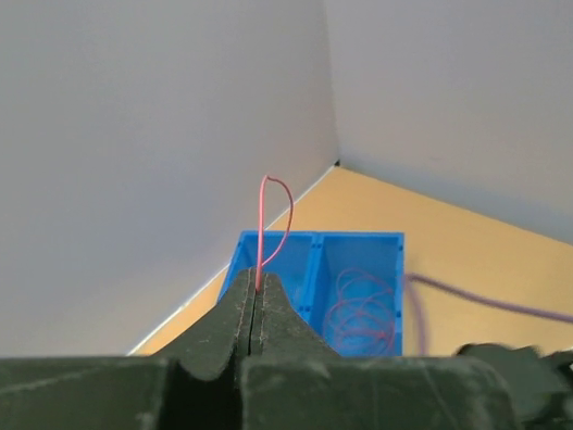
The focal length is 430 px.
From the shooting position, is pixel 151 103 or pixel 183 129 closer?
pixel 151 103

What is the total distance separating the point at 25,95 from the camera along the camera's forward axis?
521 millimetres

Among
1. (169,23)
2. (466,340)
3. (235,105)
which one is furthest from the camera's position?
(235,105)

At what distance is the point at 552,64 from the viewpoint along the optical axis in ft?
2.226

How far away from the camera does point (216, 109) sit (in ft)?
2.496

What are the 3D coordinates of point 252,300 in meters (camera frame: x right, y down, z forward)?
(-0.009, 0.023, 0.111)

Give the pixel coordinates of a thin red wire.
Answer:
[273,217]

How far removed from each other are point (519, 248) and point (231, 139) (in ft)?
1.949

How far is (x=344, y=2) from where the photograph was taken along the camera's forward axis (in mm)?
846

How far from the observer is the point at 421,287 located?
2.617 feet

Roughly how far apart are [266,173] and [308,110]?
0.172m

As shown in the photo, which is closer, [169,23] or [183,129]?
[169,23]

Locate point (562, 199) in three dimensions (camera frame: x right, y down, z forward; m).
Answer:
(0.511, -0.029, 0.795)

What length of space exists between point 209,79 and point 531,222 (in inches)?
27.00

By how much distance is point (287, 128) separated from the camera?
0.928 meters

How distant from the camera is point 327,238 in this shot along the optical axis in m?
0.781

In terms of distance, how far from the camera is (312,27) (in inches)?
34.33

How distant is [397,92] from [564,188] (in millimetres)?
361
